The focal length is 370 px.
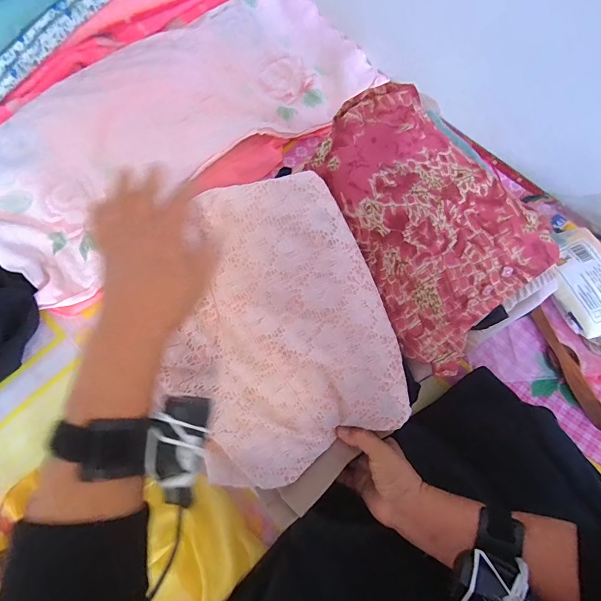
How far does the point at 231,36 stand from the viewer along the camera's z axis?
64.1cm

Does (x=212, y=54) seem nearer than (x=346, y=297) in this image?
No

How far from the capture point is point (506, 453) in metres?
0.419

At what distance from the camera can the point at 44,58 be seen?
1.888 ft

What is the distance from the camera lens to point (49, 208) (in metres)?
0.524

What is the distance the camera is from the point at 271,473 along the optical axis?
13.91 inches

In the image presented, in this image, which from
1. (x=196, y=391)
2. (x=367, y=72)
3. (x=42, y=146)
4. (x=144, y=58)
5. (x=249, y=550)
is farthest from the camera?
(x=367, y=72)

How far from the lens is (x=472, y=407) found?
448mm

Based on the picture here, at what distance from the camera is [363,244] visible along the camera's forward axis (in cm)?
40.5

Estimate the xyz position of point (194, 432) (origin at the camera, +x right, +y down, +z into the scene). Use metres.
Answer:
(-0.076, 0.095, 0.264)

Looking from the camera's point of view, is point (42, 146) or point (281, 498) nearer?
point (281, 498)

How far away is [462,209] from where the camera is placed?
39.2cm

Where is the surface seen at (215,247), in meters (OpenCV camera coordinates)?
(-0.089, -0.056, 0.388)

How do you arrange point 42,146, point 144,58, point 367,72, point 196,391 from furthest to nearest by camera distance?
point 367,72, point 144,58, point 42,146, point 196,391

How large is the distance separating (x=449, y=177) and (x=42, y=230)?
55.4cm

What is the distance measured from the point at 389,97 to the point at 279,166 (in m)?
0.244

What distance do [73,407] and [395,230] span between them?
0.320 m

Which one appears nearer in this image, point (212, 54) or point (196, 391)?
point (196, 391)

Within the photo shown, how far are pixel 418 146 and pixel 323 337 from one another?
235 millimetres

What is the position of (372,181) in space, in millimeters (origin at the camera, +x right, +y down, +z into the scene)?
(75, -126, 389)

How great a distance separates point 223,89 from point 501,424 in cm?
63.1

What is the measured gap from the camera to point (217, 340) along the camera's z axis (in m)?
0.377

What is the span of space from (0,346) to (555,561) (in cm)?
64.1
